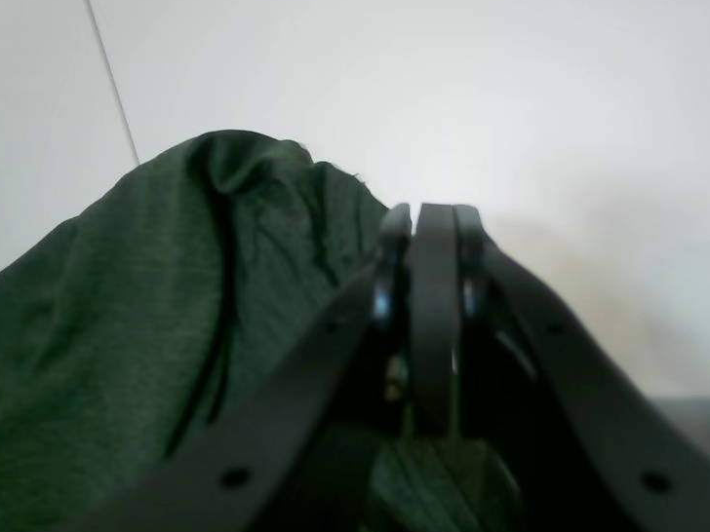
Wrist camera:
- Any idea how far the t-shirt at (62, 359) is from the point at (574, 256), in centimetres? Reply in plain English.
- Between the t-shirt at (62, 359) and the point at (574, 256), the distance is 18.3 cm.
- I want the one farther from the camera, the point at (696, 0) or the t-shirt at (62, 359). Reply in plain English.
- Of the point at (696, 0) and the t-shirt at (62, 359), the one with the larger depth is the t-shirt at (62, 359).
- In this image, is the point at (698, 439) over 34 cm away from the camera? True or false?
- False.
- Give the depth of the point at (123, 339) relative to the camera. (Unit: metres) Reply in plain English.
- The point at (123, 339) is at a depth of 0.197 m.
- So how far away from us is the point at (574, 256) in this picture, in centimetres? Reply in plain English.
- Relative to the camera, the point at (574, 256) sits at a depth of 17.2 cm.
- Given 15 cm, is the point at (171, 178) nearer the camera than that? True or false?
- False.
